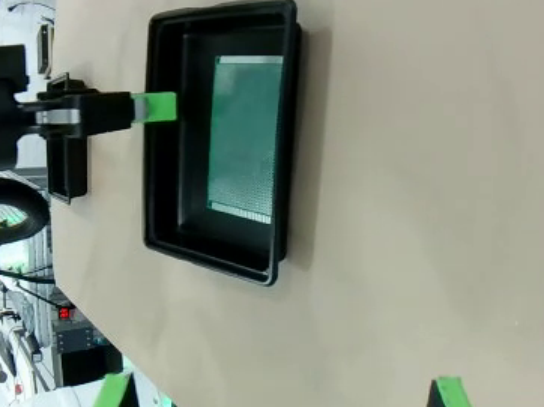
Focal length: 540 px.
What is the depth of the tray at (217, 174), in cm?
40.2
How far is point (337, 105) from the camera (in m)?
0.33
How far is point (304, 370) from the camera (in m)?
0.38
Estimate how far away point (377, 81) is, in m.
0.30
